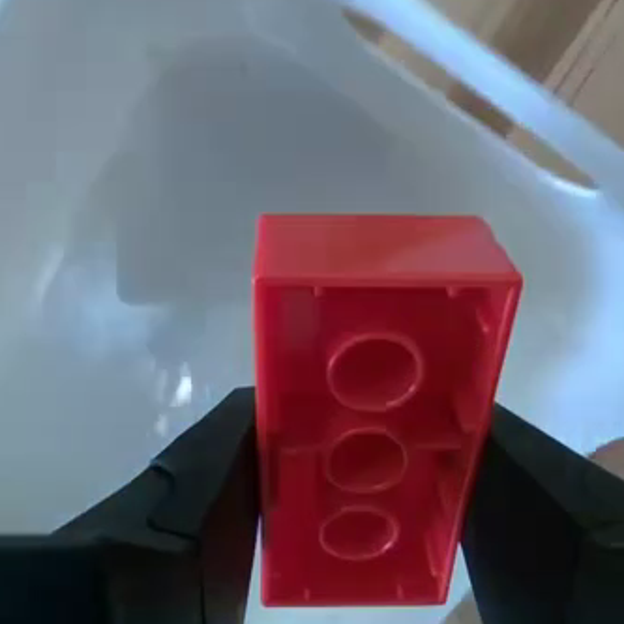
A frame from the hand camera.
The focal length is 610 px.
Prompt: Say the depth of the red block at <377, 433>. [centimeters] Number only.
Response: 8.5

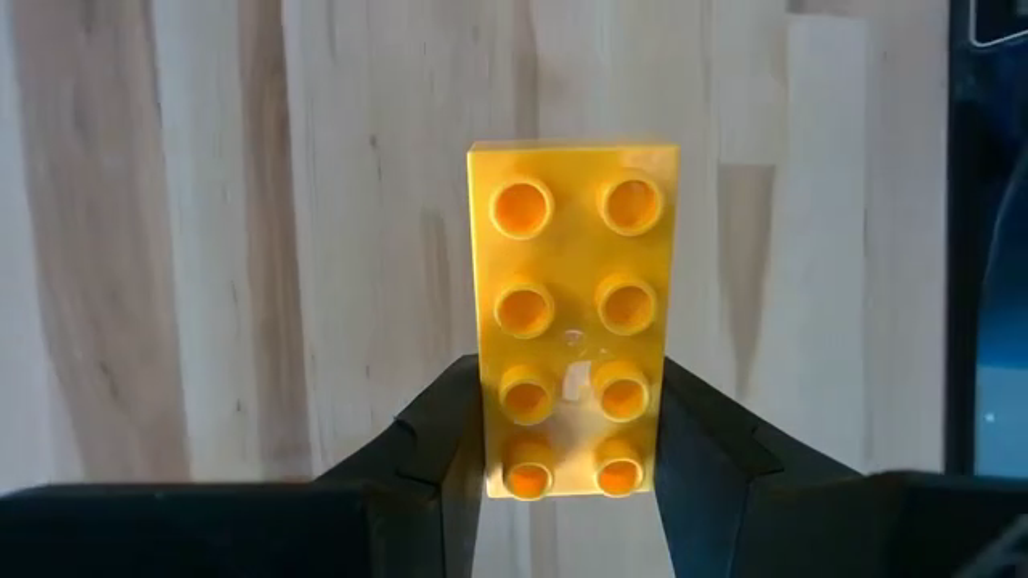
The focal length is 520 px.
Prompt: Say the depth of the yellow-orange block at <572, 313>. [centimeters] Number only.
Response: 8.4

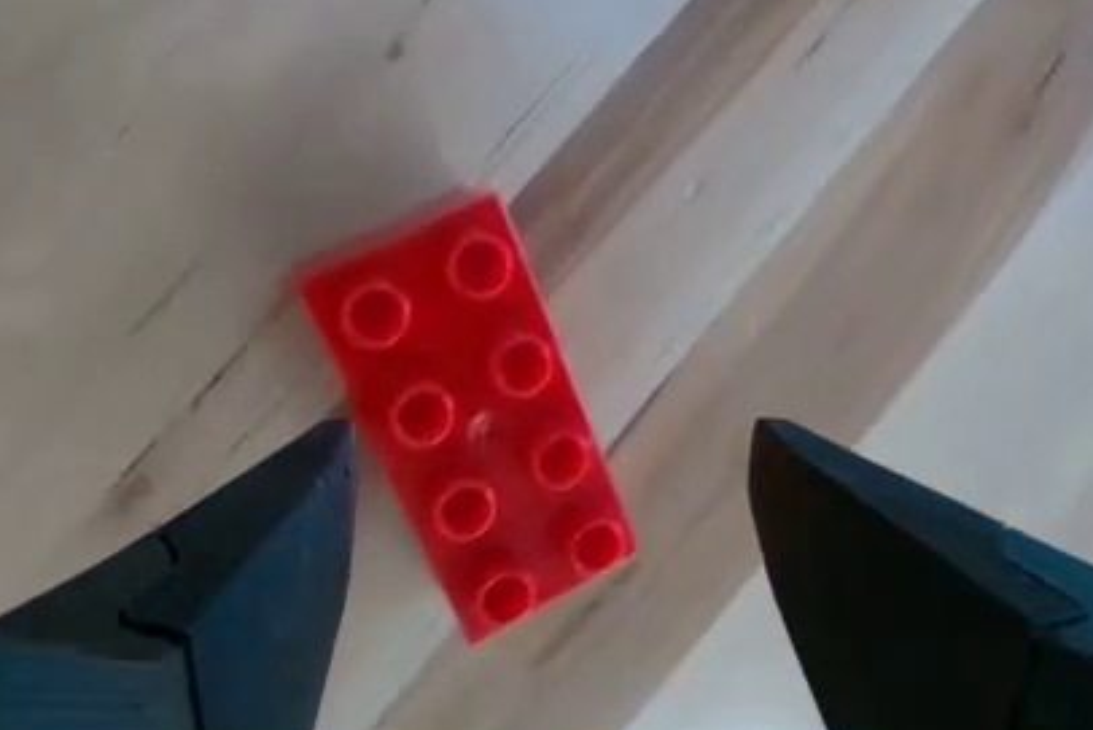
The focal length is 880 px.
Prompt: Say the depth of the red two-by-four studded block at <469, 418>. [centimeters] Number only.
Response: 12.9

